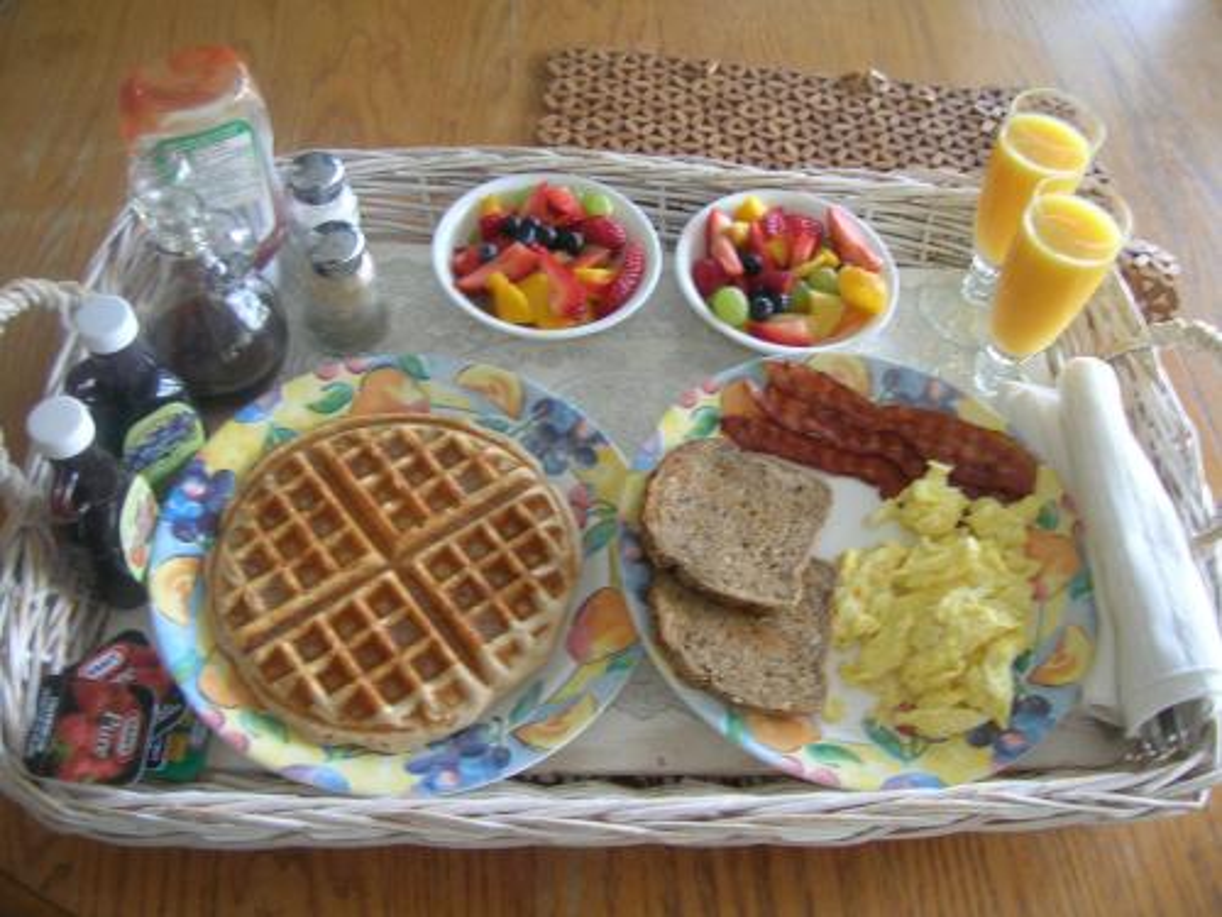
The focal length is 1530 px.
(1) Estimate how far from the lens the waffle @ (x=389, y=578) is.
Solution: 82.8 cm
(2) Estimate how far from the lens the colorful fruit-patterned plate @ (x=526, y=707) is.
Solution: 78.8 cm
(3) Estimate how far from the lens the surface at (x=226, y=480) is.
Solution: 85.3 cm
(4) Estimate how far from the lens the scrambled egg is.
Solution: 78.5 cm
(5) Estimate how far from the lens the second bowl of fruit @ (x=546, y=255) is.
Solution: 93.5 cm
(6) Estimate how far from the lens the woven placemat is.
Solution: 116.8 cm
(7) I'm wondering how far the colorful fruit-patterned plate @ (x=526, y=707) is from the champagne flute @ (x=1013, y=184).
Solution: 42.9 cm
